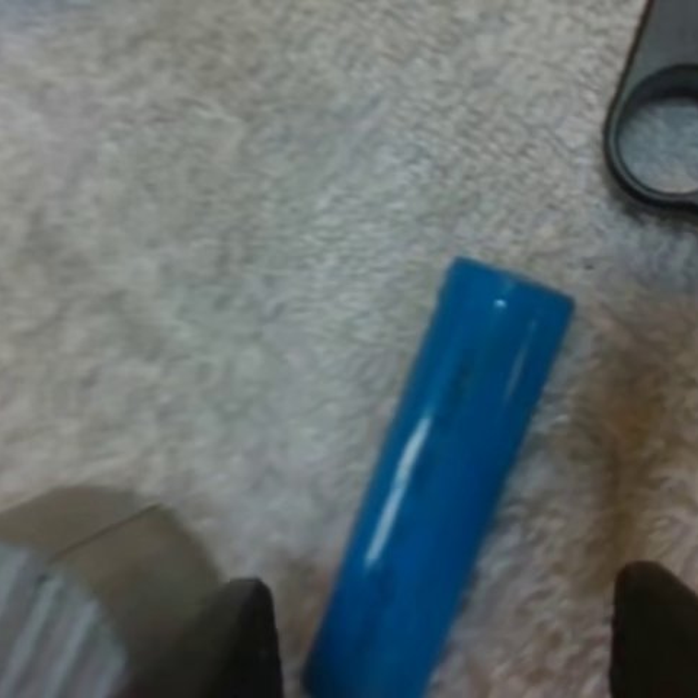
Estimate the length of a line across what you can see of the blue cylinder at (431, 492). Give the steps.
Physical size: about 1.7 cm
Edge pixels: (375, 471), (492, 516)
Size in pixels = sqrt((492 - 375)^2 + (516 - 471)^2) = 125 px
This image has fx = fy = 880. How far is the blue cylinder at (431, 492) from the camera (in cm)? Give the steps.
Depth = focal length * physical size / size in pixels = 880 * 1.7 / 125 = 12.0 cm
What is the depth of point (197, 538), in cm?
14.2
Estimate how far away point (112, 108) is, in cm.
14.1
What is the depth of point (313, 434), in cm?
13.8
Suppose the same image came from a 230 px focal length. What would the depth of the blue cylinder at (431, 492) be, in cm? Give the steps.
Depth = focal length * physical size / size in pixels = 230 * 1.7 / 125 = 3.1 cm
